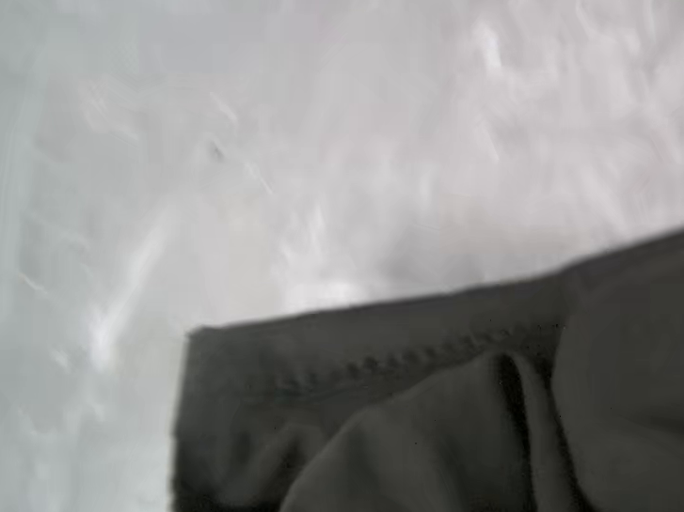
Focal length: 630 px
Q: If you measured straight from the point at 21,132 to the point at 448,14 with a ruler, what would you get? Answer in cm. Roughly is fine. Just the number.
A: 14
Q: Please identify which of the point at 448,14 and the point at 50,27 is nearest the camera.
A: point at 448,14
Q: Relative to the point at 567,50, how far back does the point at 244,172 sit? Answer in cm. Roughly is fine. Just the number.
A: 3
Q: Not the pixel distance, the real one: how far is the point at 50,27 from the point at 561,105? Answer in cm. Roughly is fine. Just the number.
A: 18
